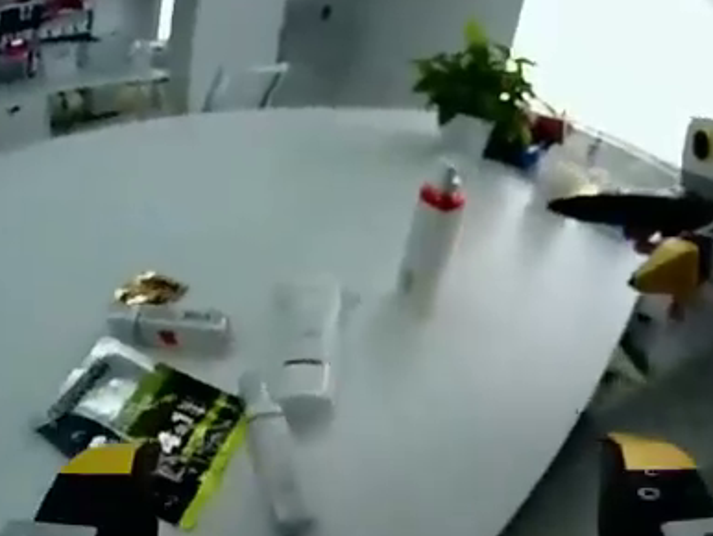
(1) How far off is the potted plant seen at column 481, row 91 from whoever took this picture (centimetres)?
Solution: approximately 95.1 centimetres
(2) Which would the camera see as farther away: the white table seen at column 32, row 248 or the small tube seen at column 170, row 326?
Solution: the white table
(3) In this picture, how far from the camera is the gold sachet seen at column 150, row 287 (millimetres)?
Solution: approximately 380 millimetres
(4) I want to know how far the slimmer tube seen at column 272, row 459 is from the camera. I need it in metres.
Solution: approximately 0.225 metres
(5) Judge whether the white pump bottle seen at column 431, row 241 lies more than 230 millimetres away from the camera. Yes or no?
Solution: yes
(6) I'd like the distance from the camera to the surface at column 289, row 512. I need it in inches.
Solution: approximately 7.7 inches
